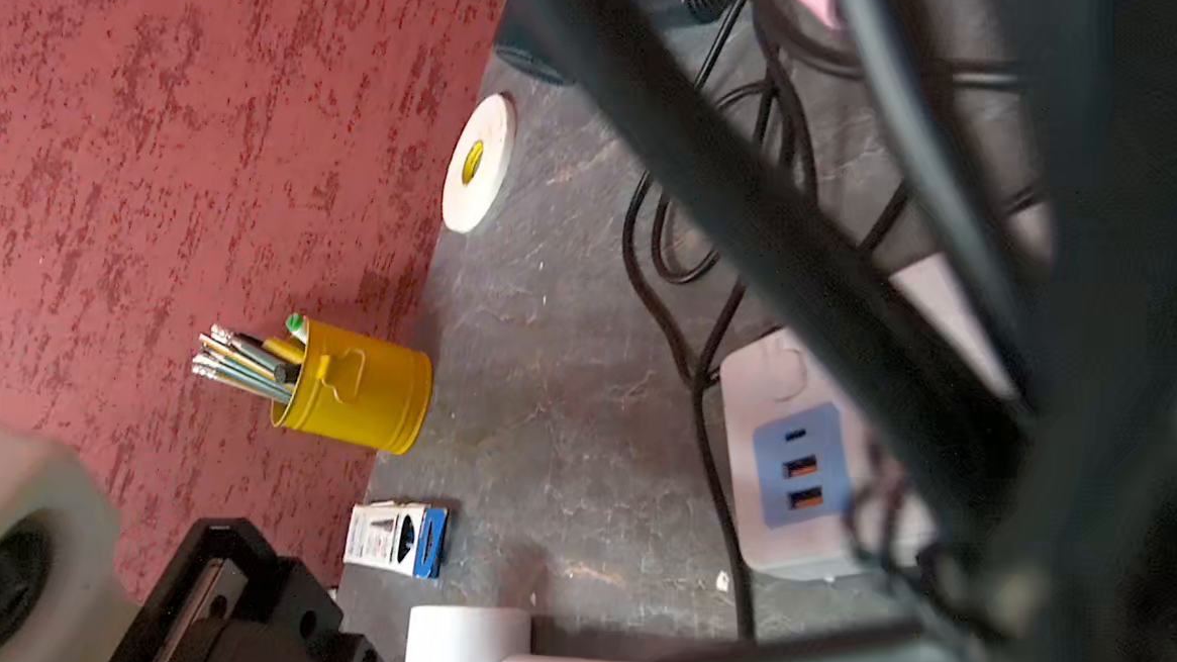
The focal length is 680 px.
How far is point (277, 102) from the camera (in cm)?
68.3
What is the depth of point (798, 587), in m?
0.252
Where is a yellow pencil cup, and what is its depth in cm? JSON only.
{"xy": [361, 396], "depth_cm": 57.6}
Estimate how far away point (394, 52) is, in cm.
73.3
